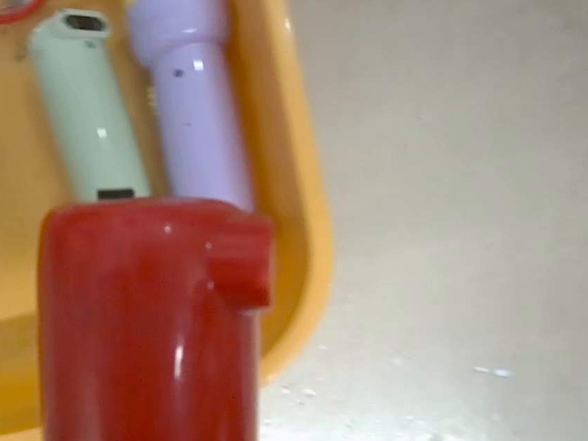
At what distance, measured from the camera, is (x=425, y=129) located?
25.3 cm

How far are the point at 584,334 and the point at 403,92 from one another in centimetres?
13.2

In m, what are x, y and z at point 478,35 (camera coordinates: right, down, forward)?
(0.079, -0.079, 0.259)

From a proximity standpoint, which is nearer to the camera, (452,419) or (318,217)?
(318,217)

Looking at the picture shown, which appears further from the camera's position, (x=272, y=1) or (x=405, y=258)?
(x=405, y=258)

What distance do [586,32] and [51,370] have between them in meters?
0.28

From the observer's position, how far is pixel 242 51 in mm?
210

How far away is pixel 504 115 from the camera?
10.16 inches

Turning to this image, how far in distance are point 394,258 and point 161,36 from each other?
0.14 m

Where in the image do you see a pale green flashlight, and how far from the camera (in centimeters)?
[91,112], 19.1 centimeters

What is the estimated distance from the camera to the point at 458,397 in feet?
0.81

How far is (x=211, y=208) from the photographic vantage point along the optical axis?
6.1cm

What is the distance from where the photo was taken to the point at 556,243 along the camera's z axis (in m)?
0.26

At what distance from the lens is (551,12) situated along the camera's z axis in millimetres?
264

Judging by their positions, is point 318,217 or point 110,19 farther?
point 110,19

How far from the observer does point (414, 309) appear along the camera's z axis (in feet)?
0.81

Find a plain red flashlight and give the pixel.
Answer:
(148, 401)

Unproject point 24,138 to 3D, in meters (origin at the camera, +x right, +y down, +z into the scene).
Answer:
(-0.141, -0.042, 0.223)

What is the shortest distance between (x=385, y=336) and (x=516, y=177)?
9.1cm
